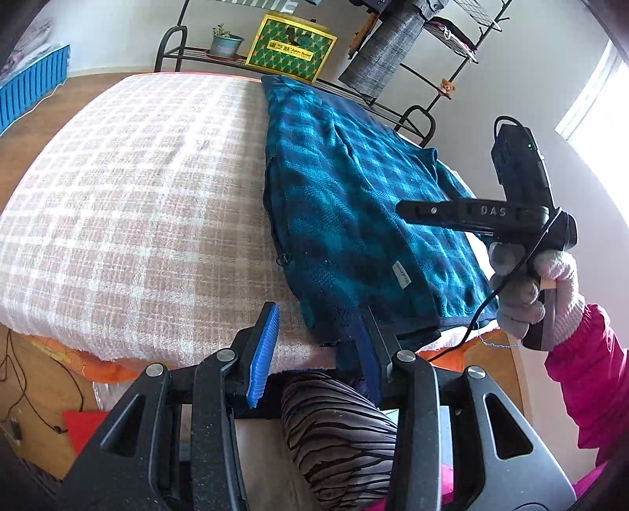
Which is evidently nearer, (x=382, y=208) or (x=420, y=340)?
(x=420, y=340)

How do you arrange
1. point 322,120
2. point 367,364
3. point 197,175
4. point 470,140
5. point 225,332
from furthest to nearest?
point 470,140, point 322,120, point 197,175, point 225,332, point 367,364

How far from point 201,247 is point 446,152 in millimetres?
1774

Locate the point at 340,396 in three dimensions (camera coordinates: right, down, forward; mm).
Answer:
(45, 261, 365)

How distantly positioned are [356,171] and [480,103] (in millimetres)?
1609

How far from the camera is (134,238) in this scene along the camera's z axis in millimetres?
195

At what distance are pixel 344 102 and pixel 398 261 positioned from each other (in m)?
0.54

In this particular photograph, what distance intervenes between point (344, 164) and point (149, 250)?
27.6 cm

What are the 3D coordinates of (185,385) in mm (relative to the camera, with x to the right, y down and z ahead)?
(-43, 46, 63)

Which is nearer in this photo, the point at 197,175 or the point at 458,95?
the point at 197,175

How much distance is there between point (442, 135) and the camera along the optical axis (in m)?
1.49

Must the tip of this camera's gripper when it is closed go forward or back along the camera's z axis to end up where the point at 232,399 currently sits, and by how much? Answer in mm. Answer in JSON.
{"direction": "back", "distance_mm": 70}

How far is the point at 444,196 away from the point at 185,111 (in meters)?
0.57

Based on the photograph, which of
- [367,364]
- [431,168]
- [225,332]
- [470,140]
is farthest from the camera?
[470,140]

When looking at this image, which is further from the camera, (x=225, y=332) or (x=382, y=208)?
(x=382, y=208)

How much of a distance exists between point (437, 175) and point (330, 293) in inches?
20.36

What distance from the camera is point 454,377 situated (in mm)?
67

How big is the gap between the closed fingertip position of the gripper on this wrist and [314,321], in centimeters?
8.1

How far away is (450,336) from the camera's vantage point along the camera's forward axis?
29.0 cm

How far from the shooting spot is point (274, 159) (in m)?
0.28

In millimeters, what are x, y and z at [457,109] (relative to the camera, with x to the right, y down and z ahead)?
(1049, -1015, 1328)

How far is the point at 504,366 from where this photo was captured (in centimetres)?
82.3

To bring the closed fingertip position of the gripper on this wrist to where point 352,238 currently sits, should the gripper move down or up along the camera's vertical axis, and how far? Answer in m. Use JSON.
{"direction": "up", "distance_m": 0.045}

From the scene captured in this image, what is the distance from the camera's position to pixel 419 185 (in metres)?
0.46

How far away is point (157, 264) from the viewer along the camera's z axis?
0.632ft

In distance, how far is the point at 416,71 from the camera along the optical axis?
123.7cm

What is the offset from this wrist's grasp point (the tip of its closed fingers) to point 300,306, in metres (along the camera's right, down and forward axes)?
(-0.012, 0.020, 0.086)
